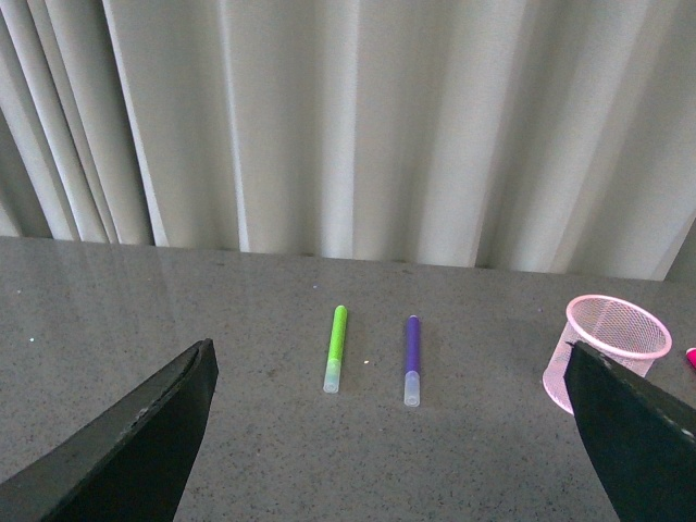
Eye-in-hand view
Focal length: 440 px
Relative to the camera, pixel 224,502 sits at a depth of 0.343 m.
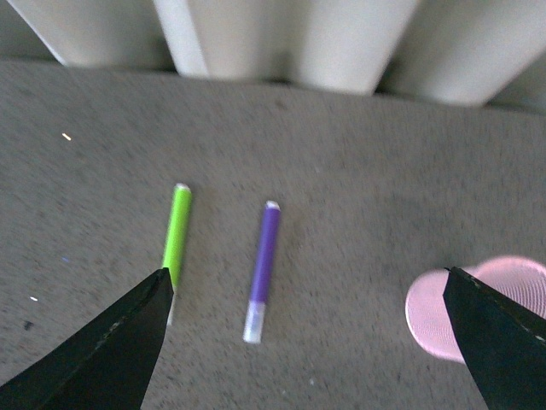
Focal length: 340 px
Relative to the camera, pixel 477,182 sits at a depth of 0.374 m.
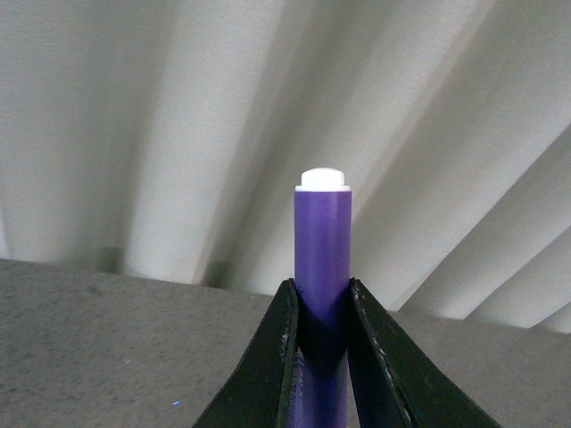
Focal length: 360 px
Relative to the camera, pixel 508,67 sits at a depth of 0.327 m.
